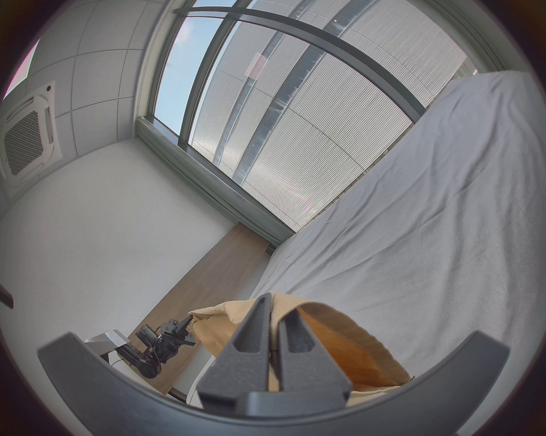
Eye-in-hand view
Estimate the distance between the camera and point 339,145. Reply in plain English.
Answer:
Somewhere near 3.1 ft.
Where along the depth axis is point 149,150, counting from the camera? Reply in plain English.
Answer:
Somewhere near 5.0 ft.
Point 262,209 and point 149,150: distance? Reply in plain English.
Answer:
About 5.8 ft, straight-line.
Say which is more distant from the camera: point 149,256 or point 187,203. Reply in plain English.
Answer:
The farther one is point 187,203.
How much depth separates point 389,293 from point 262,209? Reply in plain English.
Answer:
Something like 4.0 ft.
How far does point 209,198 lie from the point of view of this shot? Reply in plain English.
Answer:
Maybe 4.9 ft.
Find the distance between point 339,145 and point 149,256. Reply in plain English.
Answer:
I get 5.4 ft.
Point 209,198 and point 389,293: distance? Reply in plain English.
Answer:
Roughly 5.3 ft.
